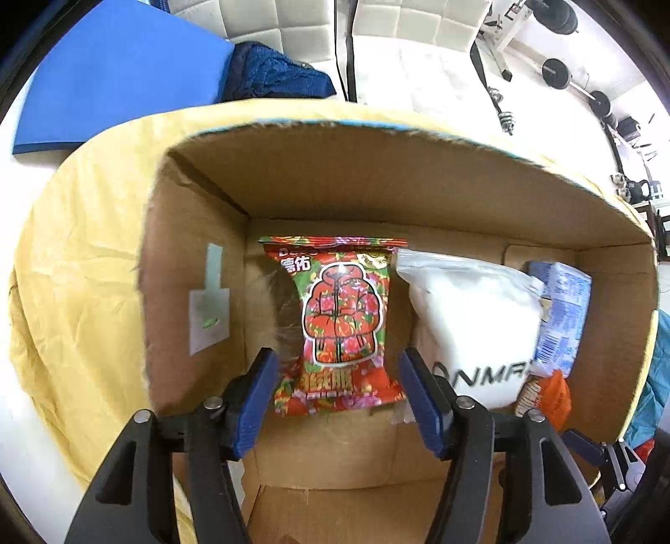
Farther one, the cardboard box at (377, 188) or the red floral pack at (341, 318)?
the red floral pack

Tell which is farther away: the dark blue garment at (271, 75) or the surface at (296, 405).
the dark blue garment at (271, 75)

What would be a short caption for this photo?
Gripper above packets in a cardboard box

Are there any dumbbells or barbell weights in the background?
Yes, at the upper right

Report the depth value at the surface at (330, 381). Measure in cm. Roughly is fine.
13 cm

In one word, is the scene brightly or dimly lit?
Brightly

